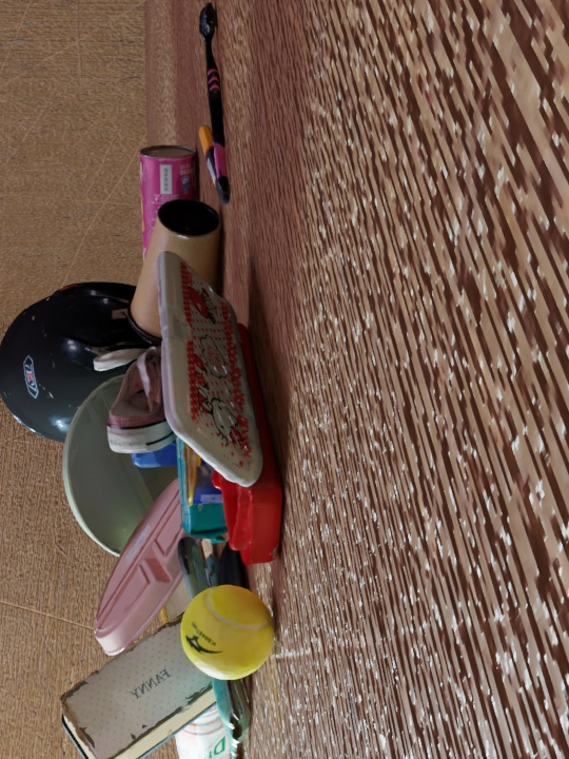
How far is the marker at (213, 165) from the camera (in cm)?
87.2
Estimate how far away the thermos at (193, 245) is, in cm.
94.6
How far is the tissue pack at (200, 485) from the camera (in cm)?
91.1
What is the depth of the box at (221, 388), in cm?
67.2
